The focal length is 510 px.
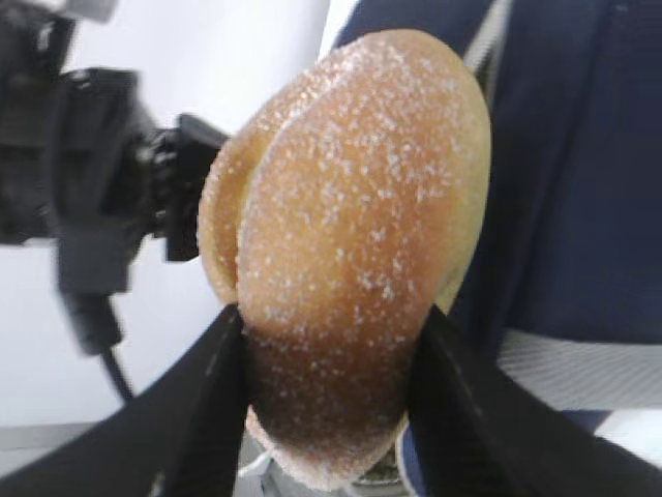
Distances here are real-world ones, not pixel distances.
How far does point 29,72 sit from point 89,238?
0.07 meters

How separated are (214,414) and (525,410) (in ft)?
0.16

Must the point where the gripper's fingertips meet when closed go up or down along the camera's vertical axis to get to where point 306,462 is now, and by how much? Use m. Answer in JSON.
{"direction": "down", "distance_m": 0.025}

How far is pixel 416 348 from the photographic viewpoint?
0.334 ft

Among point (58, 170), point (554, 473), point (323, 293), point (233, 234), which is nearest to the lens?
point (554, 473)

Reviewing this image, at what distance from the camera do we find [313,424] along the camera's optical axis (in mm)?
105

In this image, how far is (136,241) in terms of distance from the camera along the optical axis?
0.635ft

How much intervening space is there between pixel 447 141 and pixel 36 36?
0.613 feet

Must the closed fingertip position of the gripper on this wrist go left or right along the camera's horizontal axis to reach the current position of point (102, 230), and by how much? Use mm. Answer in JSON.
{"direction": "left", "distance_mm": 81}

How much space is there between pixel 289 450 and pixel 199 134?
0.14 meters

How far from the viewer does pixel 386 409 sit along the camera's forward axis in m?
0.11

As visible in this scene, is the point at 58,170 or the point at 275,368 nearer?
the point at 275,368

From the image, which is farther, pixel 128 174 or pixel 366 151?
pixel 128 174

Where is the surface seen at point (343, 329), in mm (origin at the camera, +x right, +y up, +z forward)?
(2, -19, 96)

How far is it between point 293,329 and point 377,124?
4.2cm

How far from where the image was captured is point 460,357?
90mm

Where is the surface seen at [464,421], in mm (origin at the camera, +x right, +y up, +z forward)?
(19, -28, 75)

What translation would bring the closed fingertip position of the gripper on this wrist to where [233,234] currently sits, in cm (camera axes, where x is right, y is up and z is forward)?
(-2.4, 2.4, 0.4)

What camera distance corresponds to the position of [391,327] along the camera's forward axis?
0.10 meters

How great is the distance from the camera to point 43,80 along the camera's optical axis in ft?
0.65

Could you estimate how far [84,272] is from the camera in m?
0.18

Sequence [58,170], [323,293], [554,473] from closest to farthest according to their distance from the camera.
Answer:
[554,473], [323,293], [58,170]

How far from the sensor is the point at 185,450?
65mm

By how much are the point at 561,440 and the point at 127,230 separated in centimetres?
16.2

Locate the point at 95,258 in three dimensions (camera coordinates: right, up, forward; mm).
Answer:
(-85, -10, 183)

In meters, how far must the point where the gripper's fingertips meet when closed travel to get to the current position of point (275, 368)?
0.02

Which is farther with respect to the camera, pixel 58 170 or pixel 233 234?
pixel 58 170
